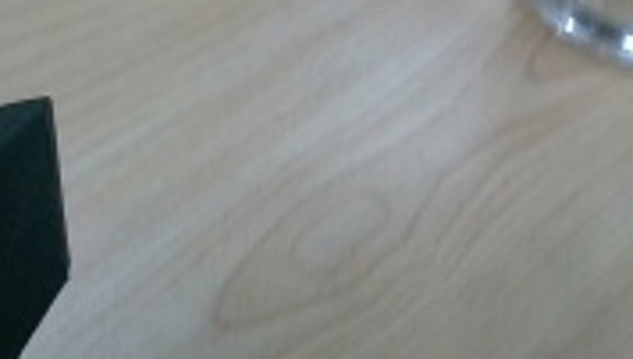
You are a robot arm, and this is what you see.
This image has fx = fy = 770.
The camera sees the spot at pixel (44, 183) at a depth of 3.6in.
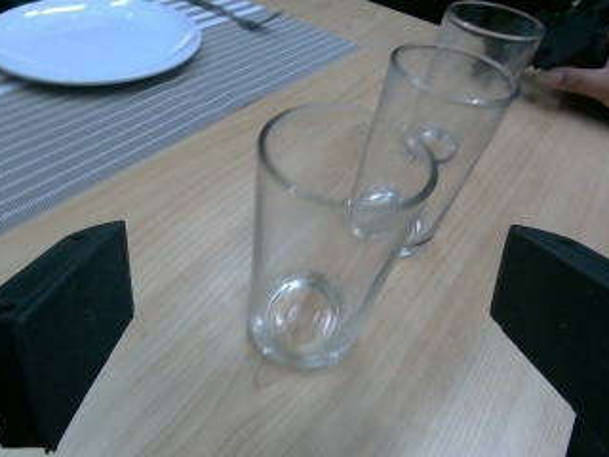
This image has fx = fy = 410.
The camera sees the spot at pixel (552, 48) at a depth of 15.9in.
